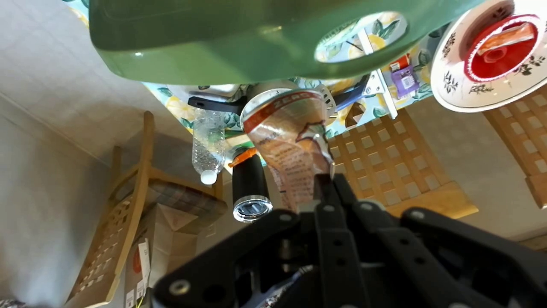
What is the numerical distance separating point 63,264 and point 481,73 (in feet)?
5.544

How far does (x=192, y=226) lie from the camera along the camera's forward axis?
153.2 centimetres

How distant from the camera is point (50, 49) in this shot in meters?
1.335

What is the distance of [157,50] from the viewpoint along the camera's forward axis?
0.481 feet

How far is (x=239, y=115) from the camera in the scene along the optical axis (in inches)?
26.74

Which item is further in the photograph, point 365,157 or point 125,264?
point 125,264

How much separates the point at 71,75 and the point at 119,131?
0.377m

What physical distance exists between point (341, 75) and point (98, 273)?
4.162 ft

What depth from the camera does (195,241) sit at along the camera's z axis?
153.0cm

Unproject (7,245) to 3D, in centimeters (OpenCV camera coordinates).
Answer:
(-105.0, 34.9, 123.0)

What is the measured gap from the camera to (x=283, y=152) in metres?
0.171

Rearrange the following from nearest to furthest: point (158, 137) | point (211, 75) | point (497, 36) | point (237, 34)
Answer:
point (237, 34), point (211, 75), point (497, 36), point (158, 137)

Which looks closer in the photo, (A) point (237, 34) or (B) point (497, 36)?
(A) point (237, 34)

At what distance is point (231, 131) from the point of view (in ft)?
2.478

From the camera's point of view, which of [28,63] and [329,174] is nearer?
[329,174]

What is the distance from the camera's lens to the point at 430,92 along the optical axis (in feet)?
2.509

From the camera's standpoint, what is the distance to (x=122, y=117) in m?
1.659

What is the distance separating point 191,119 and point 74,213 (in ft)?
3.962

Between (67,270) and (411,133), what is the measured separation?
1.523 meters

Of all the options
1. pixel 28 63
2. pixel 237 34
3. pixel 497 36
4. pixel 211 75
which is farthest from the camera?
pixel 28 63

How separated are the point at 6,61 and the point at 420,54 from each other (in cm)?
162.0

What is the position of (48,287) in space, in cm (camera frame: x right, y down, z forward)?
(-93.4, 53.9, 129.1)

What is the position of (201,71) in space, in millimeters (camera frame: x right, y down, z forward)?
(-37, -42, 156)
